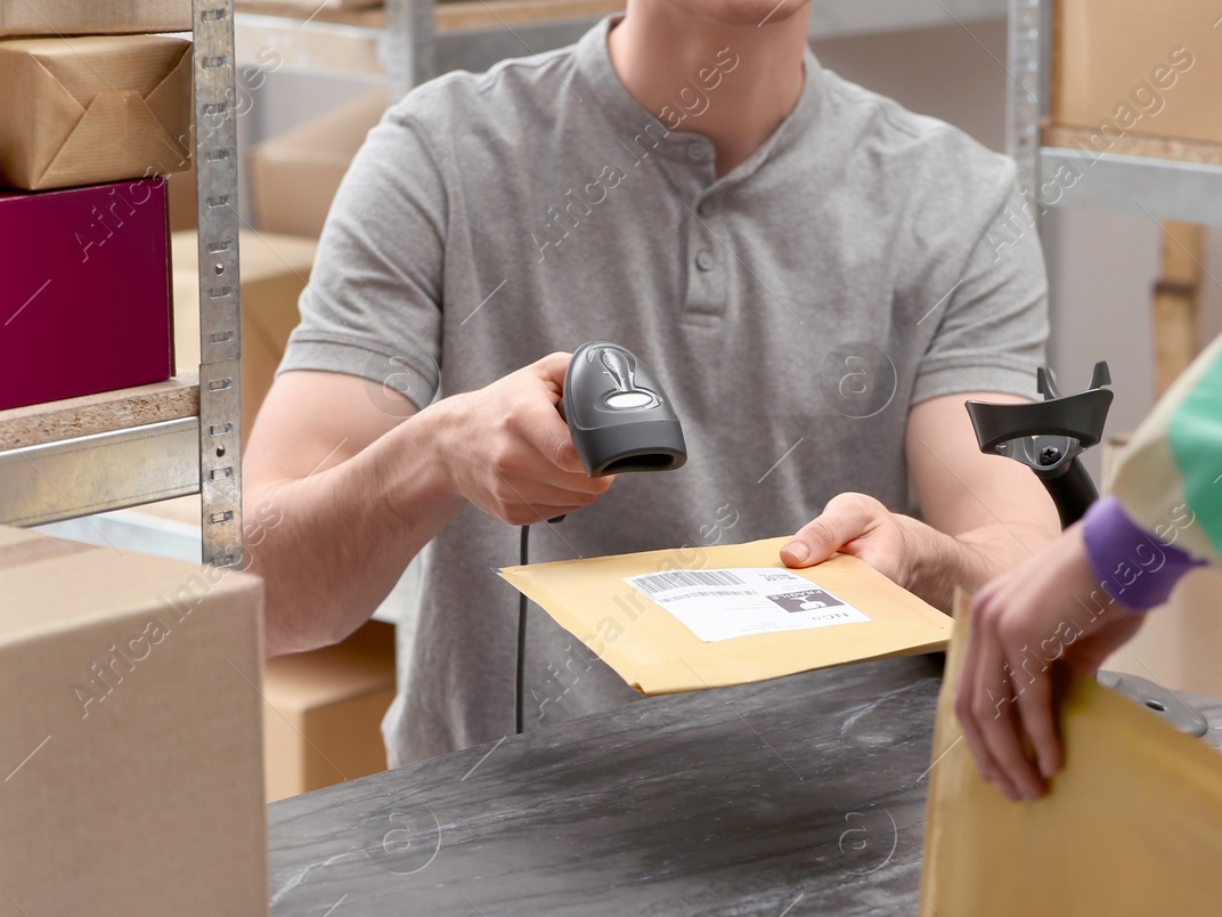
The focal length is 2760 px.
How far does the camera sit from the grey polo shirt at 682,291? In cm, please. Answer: It's 216.2 cm away.
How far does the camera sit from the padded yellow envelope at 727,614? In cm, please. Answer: It's 164.5 cm away.
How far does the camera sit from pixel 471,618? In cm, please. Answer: It's 219.2 cm away.
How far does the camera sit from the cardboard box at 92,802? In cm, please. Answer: It's 128.9 cm away.
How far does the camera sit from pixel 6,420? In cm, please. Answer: It's 173.3 cm away.
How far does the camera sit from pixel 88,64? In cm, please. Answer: It's 171.3 cm away.
